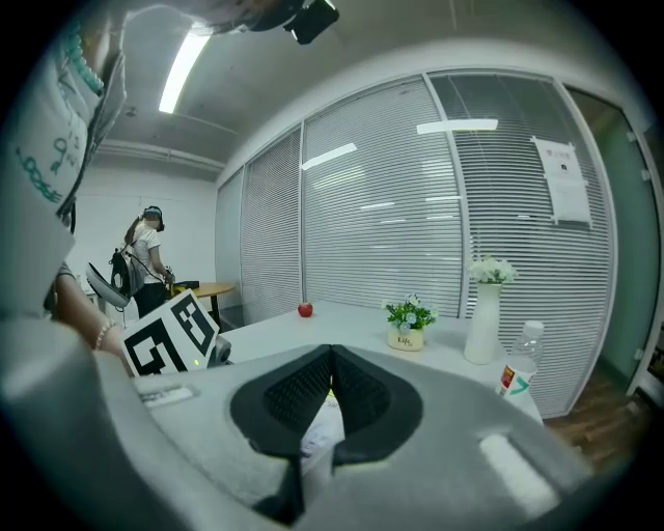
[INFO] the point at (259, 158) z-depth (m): 1.64
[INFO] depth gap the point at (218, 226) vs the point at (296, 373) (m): 2.28
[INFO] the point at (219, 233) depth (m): 2.31
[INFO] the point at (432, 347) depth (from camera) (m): 0.46
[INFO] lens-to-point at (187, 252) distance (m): 2.13
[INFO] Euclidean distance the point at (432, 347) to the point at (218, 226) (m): 3.17
